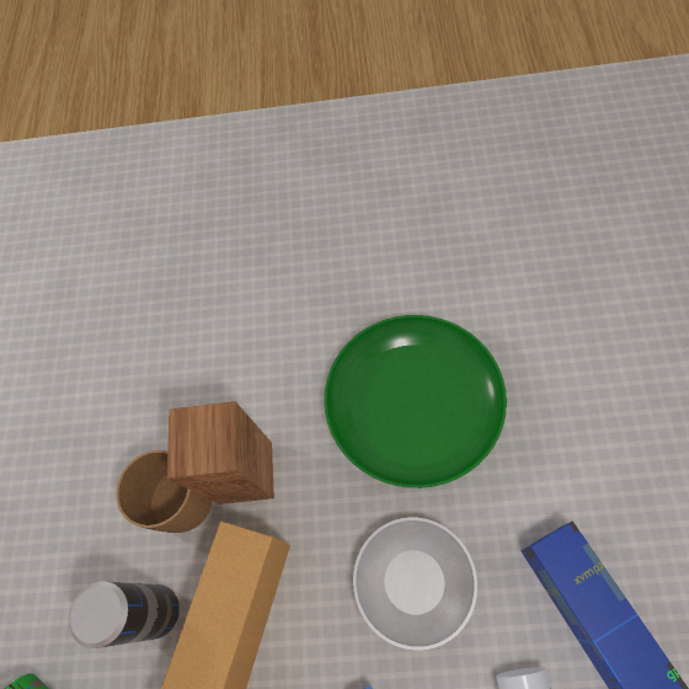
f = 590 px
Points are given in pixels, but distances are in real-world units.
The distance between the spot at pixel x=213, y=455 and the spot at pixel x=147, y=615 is 167 millimeters.
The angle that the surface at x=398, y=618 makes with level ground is 28 deg.
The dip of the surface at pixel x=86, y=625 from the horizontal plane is 0 deg.
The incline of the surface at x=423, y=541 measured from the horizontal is 30 deg.
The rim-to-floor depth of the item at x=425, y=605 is 29 millimeters.
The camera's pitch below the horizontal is 66 deg.
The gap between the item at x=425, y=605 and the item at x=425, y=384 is 31 millimeters.
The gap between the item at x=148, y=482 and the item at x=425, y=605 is 174 millimeters.
